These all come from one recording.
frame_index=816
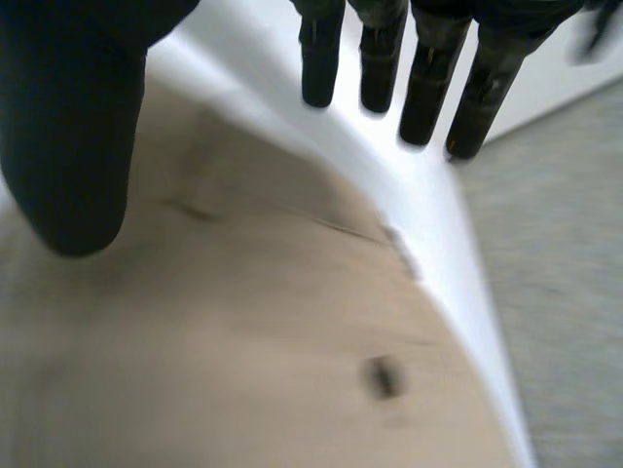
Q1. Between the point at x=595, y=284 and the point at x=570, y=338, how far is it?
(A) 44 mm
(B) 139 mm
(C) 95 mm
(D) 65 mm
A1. C

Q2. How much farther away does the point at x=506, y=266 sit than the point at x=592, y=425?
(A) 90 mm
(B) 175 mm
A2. B

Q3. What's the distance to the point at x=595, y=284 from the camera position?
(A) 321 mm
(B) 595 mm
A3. B

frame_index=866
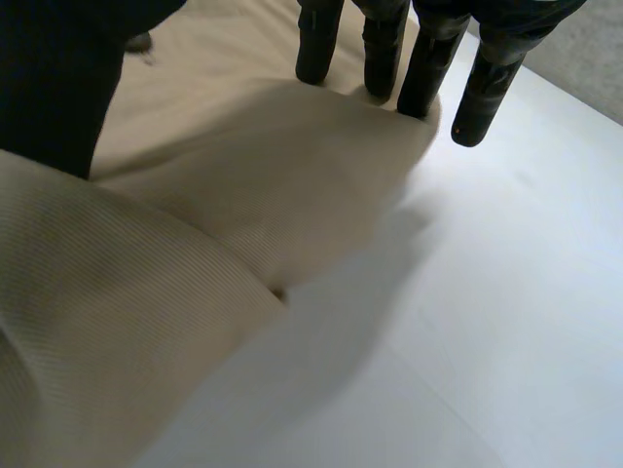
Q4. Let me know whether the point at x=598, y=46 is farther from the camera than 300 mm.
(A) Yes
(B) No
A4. A

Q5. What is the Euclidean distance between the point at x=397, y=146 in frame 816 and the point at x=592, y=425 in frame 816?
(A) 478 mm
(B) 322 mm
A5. A

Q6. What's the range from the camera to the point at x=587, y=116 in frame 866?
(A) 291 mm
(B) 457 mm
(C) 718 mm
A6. B

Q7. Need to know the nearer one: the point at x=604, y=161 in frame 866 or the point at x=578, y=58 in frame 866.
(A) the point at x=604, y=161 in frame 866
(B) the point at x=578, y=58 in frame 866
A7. A

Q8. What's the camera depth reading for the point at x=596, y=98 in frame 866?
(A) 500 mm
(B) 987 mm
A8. A

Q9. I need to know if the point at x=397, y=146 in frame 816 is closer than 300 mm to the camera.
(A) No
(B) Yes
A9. A

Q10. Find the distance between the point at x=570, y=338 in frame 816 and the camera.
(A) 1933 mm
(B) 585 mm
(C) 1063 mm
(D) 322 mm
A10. B

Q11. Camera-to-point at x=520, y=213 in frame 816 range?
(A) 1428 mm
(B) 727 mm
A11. B

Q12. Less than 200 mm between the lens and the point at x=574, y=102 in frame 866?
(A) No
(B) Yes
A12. A

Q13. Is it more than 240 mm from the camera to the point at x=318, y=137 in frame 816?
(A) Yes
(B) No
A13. A

